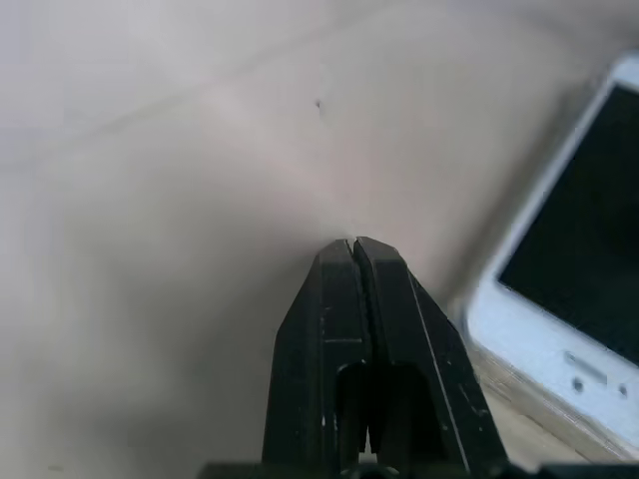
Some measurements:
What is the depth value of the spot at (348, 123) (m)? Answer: 0.122 m
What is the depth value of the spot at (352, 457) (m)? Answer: 0.063 m
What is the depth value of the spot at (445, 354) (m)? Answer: 0.061 m
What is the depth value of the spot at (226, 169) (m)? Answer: 0.116 m
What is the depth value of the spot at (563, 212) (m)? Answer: 0.101 m
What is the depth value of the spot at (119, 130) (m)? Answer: 0.124 m
